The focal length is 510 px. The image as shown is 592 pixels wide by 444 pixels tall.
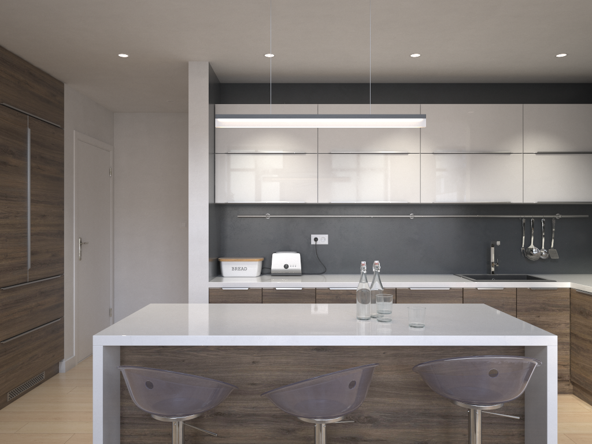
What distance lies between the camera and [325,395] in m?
1.79

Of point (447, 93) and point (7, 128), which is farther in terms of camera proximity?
point (447, 93)

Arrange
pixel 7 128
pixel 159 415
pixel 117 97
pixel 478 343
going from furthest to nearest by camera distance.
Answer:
pixel 117 97 → pixel 7 128 → pixel 478 343 → pixel 159 415

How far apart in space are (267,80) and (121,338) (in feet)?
9.44

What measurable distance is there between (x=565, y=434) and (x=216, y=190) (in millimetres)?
2930

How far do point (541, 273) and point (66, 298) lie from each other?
4.13m

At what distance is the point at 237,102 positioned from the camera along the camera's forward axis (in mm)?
4428

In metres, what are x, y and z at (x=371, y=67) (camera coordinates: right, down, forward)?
(0.59, -1.20, 3.99)

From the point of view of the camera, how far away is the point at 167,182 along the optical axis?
5.63 meters

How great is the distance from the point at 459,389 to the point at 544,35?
99.6 inches

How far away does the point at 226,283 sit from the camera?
3831mm

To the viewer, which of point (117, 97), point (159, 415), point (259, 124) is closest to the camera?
point (159, 415)

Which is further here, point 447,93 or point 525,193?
point 447,93

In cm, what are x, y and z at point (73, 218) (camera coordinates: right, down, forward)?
(-200, -3, 462)

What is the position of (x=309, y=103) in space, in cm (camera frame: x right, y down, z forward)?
(11, -103, 443)

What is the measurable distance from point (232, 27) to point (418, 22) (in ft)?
3.70

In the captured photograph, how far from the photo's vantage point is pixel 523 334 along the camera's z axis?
2.05 metres

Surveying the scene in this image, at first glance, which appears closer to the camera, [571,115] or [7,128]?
[7,128]

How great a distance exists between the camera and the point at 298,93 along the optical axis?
4429mm

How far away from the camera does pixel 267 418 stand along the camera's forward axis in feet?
7.32

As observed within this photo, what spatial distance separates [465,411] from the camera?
2.23 meters

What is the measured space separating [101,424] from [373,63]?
305 cm

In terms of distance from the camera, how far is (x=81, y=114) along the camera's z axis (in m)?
4.78
